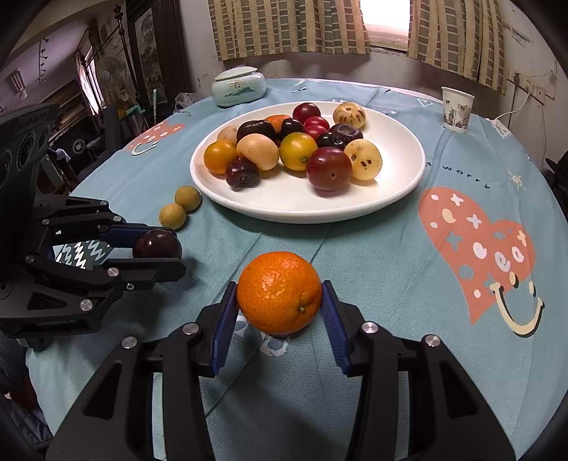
<question>How much distance lies between pixel 296,95 and the orange at 279,293, point to point, in millimeters?</question>
<answer>approx. 486 mm</answer>
<question>depth of pixel 296,95
In millimeters, please.</question>
<answer>approx. 436 mm</answer>
<question>Can you tell how far the plum at 157,245 is from the camera, in millimeters?</question>
<answer>approx. 123 mm</answer>
<question>Figure out whether pixel 291,213 or the orange at 279,293 is nearer the camera.</question>
<answer>the orange at 279,293</answer>
<question>Would you say pixel 157,359 is behind pixel 286,123, depth-wise, from the camera's view? Reply YES or NO.</question>
<answer>NO</answer>
